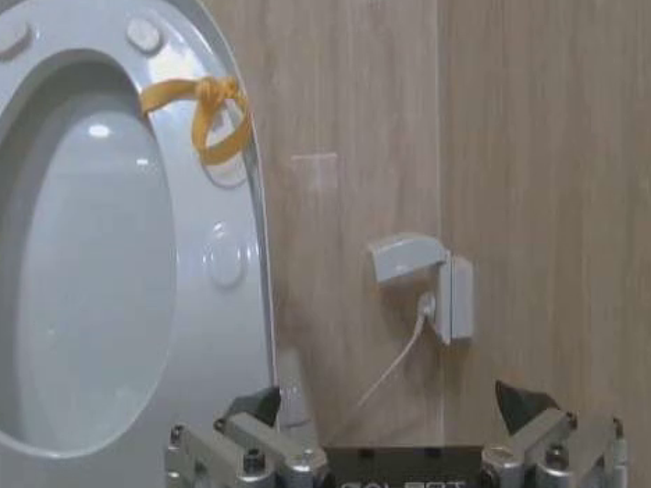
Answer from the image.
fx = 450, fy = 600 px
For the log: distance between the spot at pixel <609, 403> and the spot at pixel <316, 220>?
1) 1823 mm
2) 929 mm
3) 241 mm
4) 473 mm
4

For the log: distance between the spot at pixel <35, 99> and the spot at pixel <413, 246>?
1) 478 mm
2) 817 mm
1

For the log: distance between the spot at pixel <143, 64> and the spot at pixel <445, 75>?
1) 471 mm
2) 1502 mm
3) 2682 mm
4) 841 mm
1

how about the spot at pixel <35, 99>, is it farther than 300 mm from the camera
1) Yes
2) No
1

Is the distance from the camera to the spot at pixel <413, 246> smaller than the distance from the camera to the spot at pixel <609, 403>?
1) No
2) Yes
1

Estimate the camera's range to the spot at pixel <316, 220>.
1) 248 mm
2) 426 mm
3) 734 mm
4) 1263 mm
3

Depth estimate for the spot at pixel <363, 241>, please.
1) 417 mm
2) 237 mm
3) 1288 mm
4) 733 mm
4

